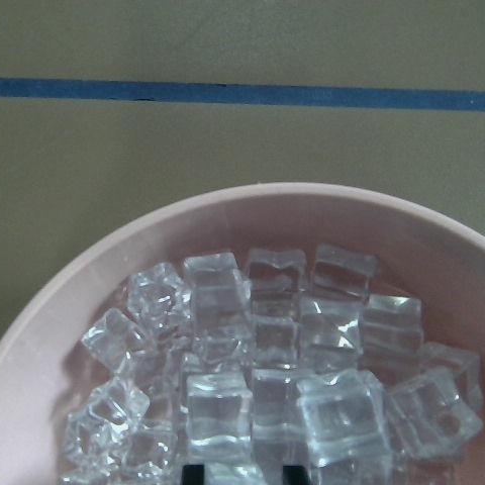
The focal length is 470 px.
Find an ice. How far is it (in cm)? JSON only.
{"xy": [431, 421], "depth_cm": 16.9}
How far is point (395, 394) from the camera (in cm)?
17.1
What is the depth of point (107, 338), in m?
0.181
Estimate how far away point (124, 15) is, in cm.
24.4
